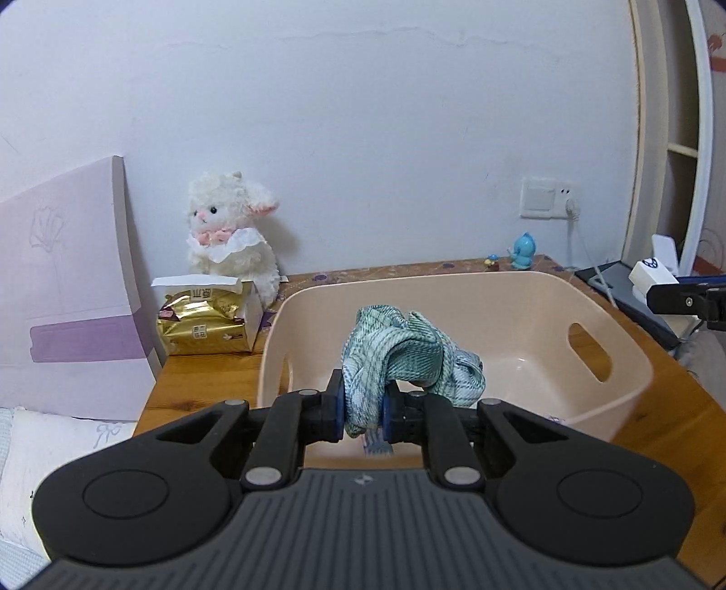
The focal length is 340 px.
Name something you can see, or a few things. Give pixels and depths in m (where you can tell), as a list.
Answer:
- white plush lamb [231, 231]: 0.490 m
- pink headboard [68, 282]
- peach plastic basket [603, 327]: 0.264 m
- green checked scrunchie [399, 349]: 0.124 m
- gold tissue pack [204, 325]: 0.419 m

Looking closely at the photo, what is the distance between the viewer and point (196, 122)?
1.603 feet

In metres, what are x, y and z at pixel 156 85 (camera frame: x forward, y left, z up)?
(0.435, 0.375, 0.385)

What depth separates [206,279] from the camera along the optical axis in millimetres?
410

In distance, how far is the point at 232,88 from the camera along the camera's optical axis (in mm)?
473

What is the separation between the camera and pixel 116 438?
55.3 cm

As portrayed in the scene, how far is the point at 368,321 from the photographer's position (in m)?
0.143

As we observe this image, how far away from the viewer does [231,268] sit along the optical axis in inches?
18.94

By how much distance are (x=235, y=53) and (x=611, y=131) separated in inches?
33.51

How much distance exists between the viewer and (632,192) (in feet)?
2.245

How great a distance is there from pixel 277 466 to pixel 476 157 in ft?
2.177

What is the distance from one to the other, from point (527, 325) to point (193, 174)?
1.932 feet

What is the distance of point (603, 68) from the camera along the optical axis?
0.515 m

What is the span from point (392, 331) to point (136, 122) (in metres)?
0.640

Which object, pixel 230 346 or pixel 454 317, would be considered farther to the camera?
pixel 230 346

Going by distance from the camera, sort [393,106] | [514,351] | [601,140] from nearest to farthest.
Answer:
[514,351]
[393,106]
[601,140]

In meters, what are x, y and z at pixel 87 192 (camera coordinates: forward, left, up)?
(0.449, 0.513, 0.197)

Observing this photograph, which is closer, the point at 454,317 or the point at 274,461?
the point at 274,461
